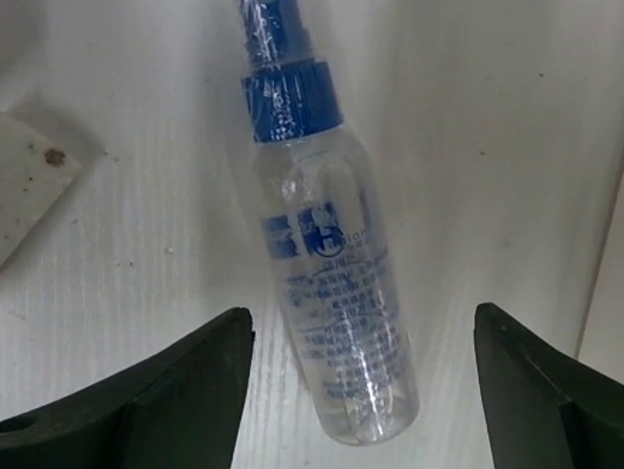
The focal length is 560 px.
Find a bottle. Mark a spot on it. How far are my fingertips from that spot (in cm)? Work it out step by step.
Where the fingertips would meet: at (362, 317), depth ≈ 14.9 cm
Bottle: at (321, 223), depth ≈ 15.0 cm
Forward = object depth - fingertip depth = 15.0 - 14.9 = 0.1 cm
Right of the fingertips ≈ -1.1 cm
Down from the fingertips ≈ -2.5 cm
Total distance = sqrt(forward^2 + right^2 + down^2) = sqrt(0.1^2 + (-1.1)^2 + (-2.5)^2) = 2.7 cm
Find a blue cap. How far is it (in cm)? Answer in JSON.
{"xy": [290, 93], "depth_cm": 13.3}
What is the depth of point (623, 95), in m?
0.196
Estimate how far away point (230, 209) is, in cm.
15.8
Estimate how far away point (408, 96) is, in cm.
16.8
